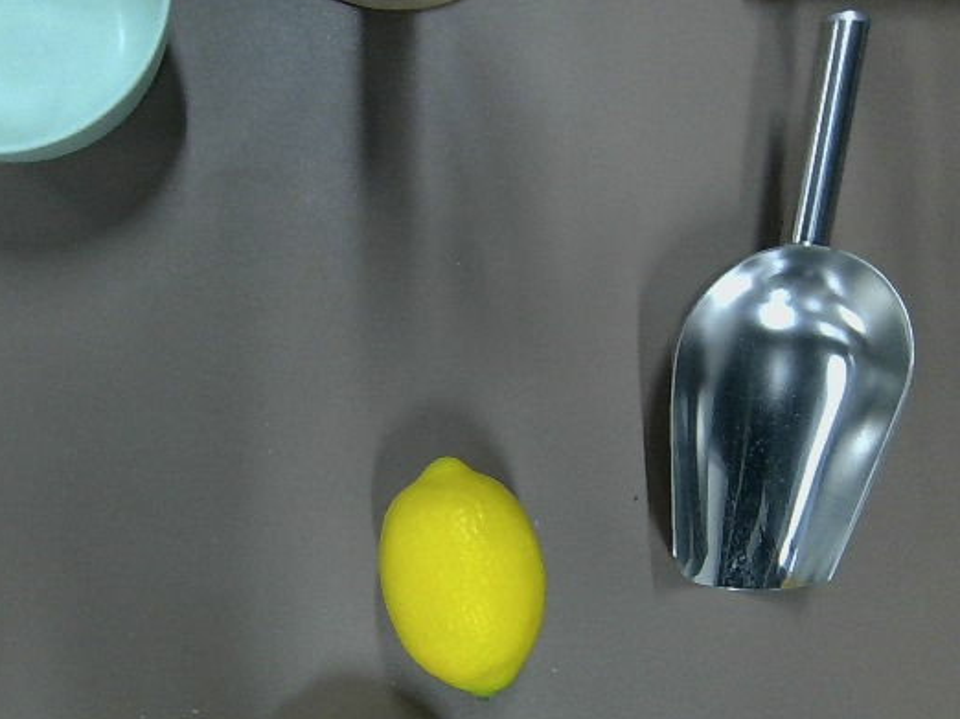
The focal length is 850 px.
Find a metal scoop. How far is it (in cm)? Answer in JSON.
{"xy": [795, 355], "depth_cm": 35.3}
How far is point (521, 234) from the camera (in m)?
0.381
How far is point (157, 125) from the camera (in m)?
0.377
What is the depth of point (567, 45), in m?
0.388
